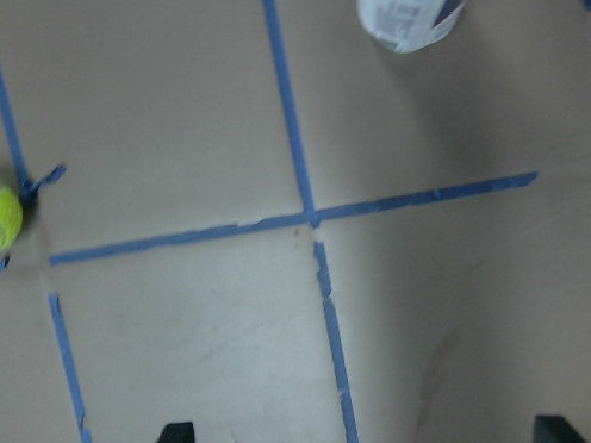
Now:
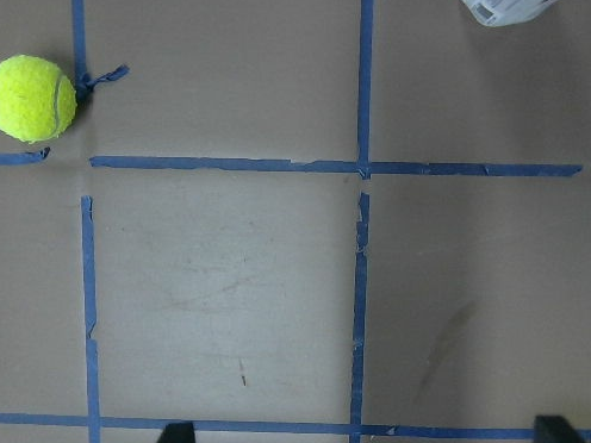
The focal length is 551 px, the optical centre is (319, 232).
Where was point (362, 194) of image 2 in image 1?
[316, 243]
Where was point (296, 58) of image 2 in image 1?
[222, 123]
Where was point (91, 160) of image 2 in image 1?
[50, 258]
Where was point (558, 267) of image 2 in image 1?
[534, 280]
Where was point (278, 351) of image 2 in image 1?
[265, 414]
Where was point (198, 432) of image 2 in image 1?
out of view
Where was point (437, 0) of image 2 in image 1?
[350, 35]
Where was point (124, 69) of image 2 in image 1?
[62, 168]
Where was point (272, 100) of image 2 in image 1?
[207, 168]
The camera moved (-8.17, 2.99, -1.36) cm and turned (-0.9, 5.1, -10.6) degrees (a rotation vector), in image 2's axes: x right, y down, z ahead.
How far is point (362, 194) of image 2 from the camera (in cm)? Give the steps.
Match in image 1: (316, 243)
Lens distortion: small
With the camera's turn undone = (316, 243) rotated by (0.9, -5.1, 10.6) degrees = (266, 229)
Parallax in x = 266 - 362 = -96 px
Pixels from centre = 266 - 319 = -53 px
Depth = (focal length * move right - pixels from centre * move ahead) / parallax = (551 * (-8.17) - (-53) * (-1.36)) / (-96) = (-4501.67 - 72.08) / (-96) = -4573.75 / (-96) = 47.6 cm
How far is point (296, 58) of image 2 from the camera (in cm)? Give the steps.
Match in image 1: (222, 123)
Lens distortion: small
With the camera's turn undone = (222, 123) rotated by (0.9, -5.1, 10.6) degrees = (194, 91)
Parallax in x = 194 - 296 = -102 px
Pixels from centre = 194 - 319 = -125 px
Depth = (focal length * move right - pixels from centre * move ahead) / parallax = (551 * (-8.17) - (-125) * (-1.36)) / (-102) = (-4501.67 - 170) / (-102) = -4671.67 / (-102) = 45.8 cm
